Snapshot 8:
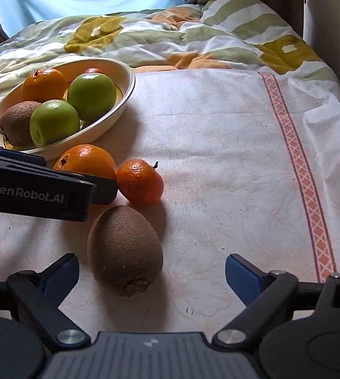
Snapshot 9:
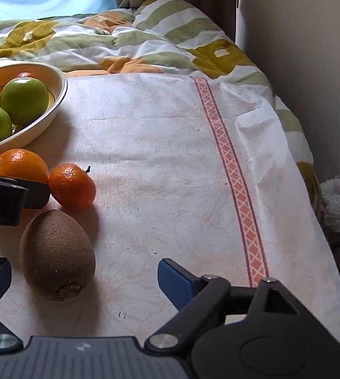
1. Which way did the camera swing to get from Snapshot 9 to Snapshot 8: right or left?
Left.
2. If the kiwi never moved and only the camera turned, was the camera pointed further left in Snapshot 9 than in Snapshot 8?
No.
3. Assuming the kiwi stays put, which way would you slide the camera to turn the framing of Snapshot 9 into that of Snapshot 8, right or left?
Left.
